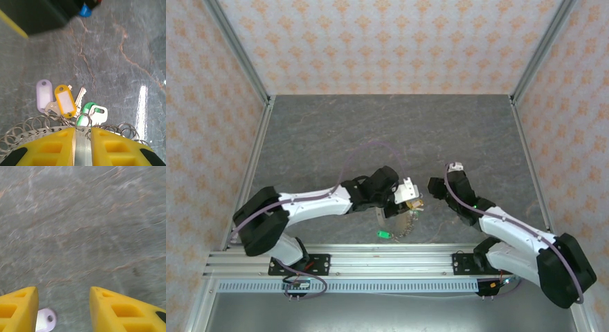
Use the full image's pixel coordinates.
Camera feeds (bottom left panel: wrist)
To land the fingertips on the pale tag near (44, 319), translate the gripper 20 millimetres left, 84 millimetres down and 44 millimetres forward.
